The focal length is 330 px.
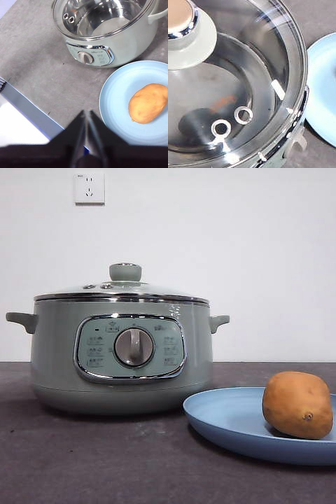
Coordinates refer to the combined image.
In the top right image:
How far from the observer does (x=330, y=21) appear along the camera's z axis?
0.54 meters

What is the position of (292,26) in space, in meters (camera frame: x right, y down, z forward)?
(0.043, -0.061, 0.363)

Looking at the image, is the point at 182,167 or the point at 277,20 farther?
the point at 277,20

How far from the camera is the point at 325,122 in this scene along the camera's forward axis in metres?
0.45

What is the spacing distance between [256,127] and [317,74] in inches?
7.26

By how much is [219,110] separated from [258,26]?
11.0cm

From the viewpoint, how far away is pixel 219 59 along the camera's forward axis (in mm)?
437

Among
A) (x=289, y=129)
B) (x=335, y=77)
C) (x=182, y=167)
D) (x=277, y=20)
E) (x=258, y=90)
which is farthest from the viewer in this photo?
(x=335, y=77)

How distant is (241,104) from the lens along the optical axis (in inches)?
16.32

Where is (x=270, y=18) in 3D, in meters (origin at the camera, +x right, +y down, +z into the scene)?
(0.021, -0.072, 0.380)

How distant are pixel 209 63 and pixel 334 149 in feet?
0.65

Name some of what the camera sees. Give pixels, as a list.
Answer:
- glass lid (252,36)

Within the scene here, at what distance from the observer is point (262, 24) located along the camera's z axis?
394mm

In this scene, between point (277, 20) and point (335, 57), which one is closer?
point (277, 20)

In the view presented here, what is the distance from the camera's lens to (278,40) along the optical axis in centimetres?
37.9

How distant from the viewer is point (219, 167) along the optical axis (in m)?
0.29

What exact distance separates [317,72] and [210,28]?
0.22 metres
